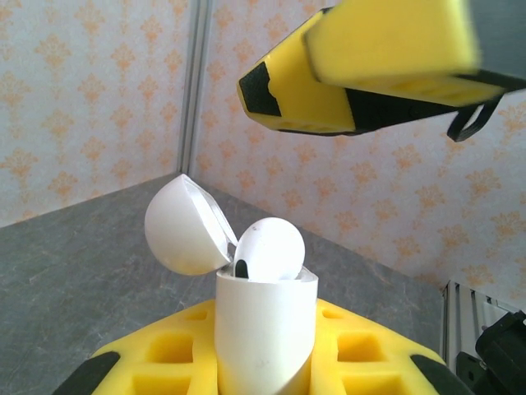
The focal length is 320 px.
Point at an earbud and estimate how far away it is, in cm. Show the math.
Pixel: (269, 255)
Endpoints: (236, 249), (304, 249)
Span in the image = 304 − 236 = 68 px
True span ≈ 1.5 cm
Depth = focal length × true span ÷ span in the image = 320 × 1.5 ÷ 68 = 7.1 cm
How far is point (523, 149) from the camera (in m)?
0.559
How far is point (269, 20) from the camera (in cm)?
71.4
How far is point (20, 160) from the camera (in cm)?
56.2
